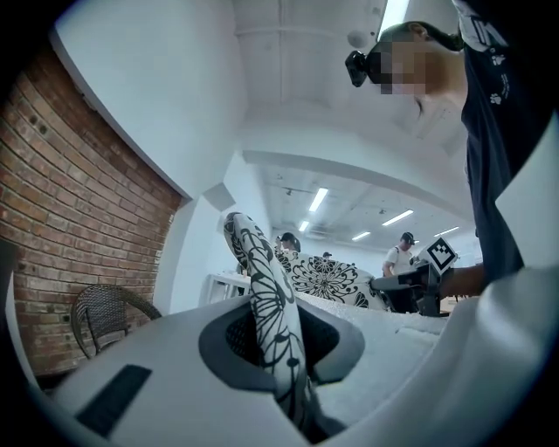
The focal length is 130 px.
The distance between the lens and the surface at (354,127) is 1.50 m.
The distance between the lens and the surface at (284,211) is 4.89 m.
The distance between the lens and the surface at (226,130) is 1.26 m.
